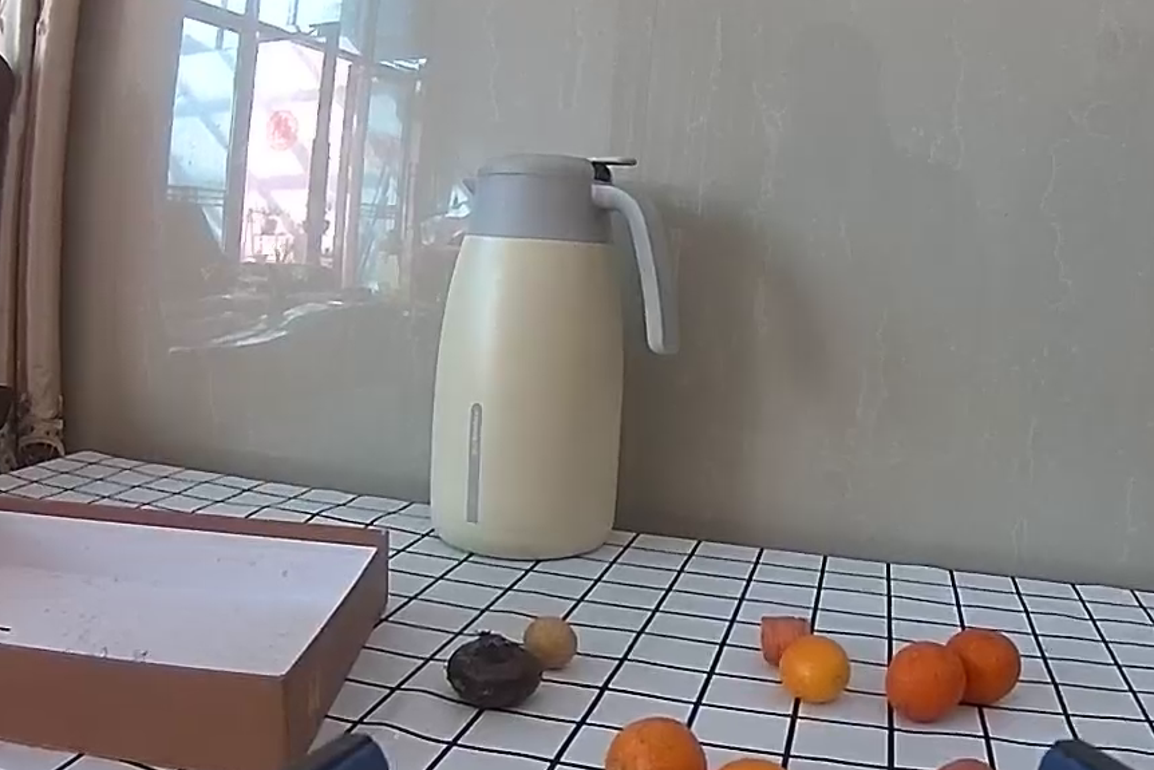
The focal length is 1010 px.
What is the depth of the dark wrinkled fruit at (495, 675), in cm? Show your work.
Actual size: about 3.8 cm
Opposite edges: (464, 645), (521, 701)
Size in pixels = sqrt((521 - 464)^2 + (701 - 645)^2) = 80 px
Distance from the camera = focal length * actual size / size in pixels = 1010 * 3.8 / 80 = 48.0 cm
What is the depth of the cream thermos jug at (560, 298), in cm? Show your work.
Actual size: about 27.2 cm
Opposite edges: (537, 557), (574, 157)
Size in pixels = sqrt((574 - 537)^2 + (557 - 157)^2) = 402 px
Distance from the camera = focal length * actual size / size in pixels = 1010 * 27.2 / 402 = 68.3 cm
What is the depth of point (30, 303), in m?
0.816
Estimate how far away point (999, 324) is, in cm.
73.4
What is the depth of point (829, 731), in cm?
47.3
